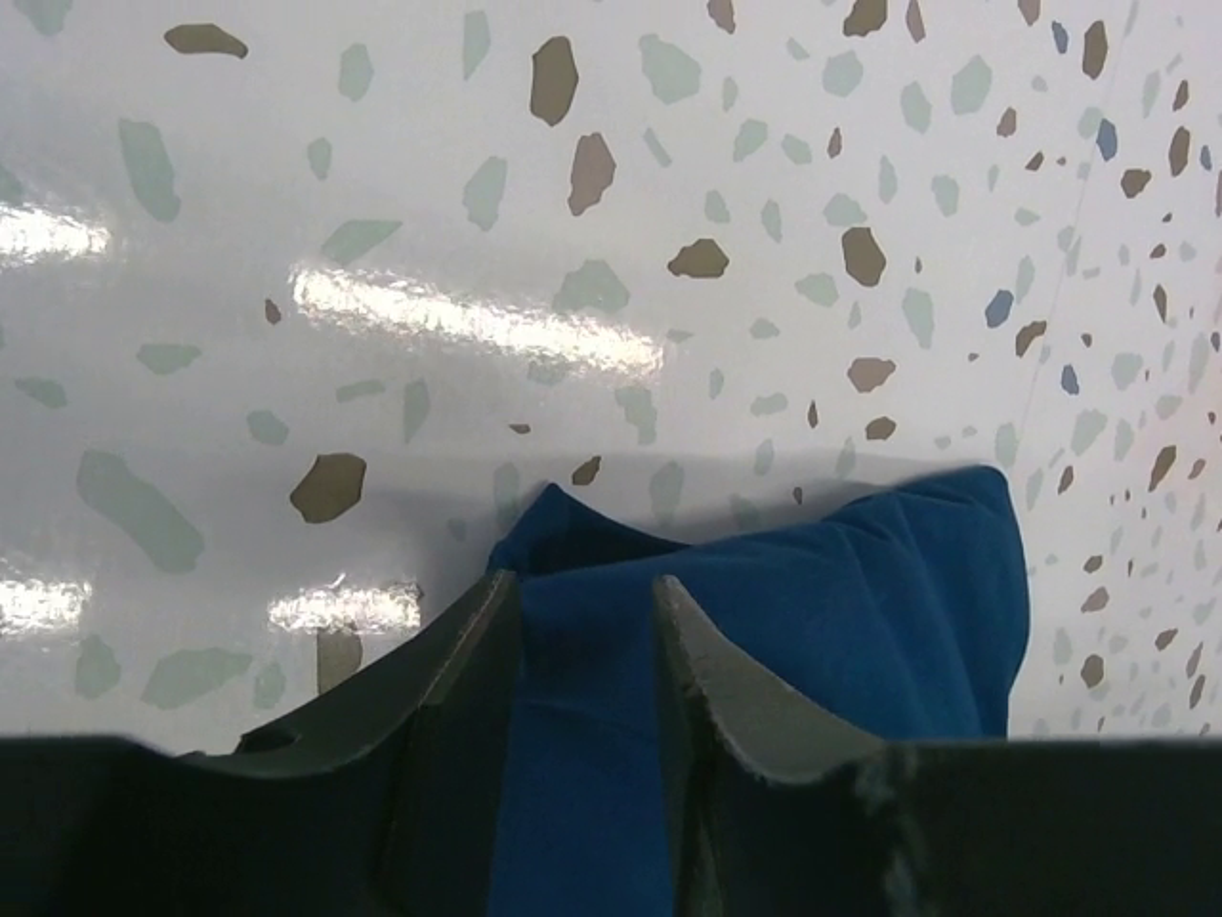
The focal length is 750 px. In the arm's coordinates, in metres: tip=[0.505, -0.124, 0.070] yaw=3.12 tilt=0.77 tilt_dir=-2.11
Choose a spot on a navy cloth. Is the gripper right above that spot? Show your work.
Navy cloth: pixel (884, 606)
Going straight down, the gripper lands at: (497, 520)
Error right in the image ≈ 0.096 m
Error up in the image ≈ -0.025 m
Image right, in the arm's axes = (cos(yaw), sin(yaw)) = (cos(3.12), sin(3.12)) = (-1.000, 0.022)
Image up, in the arm's axes = (-sin(yaw), cos(yaw)) = (-0.022, -1.000)
Move = error right * image right + error up * image up = 0.096 * (-1.000, 0.022) + (-0.025) * (-0.022, -1.000) = (-0.095, 0.027) m
Target = tip + move = (0.505, -0.124) + (-0.095, 0.027) = (0.410, -0.097) m
Length of the move = sqrt((-0.095)^2 + 0.027^2) = 0.099 m
Lined up (within 0.02 m)? 0.099 >= 0.02, so no
